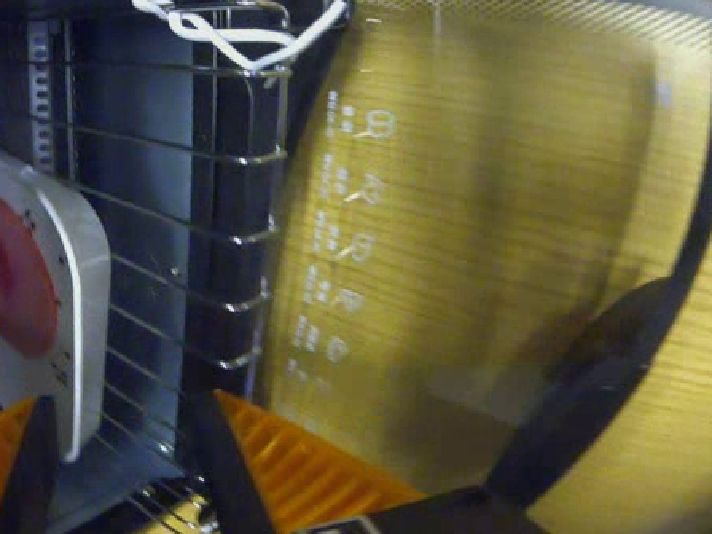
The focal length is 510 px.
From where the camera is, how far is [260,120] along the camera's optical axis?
132 mm

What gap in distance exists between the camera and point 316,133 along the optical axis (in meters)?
0.152

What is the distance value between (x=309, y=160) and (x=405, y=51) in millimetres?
49

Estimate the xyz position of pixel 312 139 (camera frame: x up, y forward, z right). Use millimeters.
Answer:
(44, 153, -12)

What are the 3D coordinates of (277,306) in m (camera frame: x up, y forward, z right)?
(-0.015, 0.174, -0.026)

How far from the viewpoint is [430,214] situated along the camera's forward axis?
160mm

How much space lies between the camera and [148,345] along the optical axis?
0.598ft

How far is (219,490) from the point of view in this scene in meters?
0.101

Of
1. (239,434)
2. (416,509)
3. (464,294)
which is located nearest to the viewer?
(416,509)

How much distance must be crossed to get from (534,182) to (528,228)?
1.6cm

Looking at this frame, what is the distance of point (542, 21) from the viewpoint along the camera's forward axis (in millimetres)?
134

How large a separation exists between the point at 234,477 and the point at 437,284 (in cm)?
9.2

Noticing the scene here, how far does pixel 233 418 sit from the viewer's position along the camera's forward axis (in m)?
0.138

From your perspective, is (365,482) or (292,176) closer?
(365,482)

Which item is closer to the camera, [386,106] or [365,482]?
[365,482]

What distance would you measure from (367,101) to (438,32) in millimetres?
34

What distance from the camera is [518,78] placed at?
14.2 cm

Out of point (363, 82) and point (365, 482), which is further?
point (363, 82)

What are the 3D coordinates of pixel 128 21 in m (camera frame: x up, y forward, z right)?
(0.091, 0.135, -0.068)

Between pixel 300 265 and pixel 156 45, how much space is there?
3.65 inches

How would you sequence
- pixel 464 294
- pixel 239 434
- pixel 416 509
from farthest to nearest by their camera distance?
pixel 464 294, pixel 239 434, pixel 416 509

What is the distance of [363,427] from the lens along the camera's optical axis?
0.620 feet

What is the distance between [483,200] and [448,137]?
2.4 centimetres
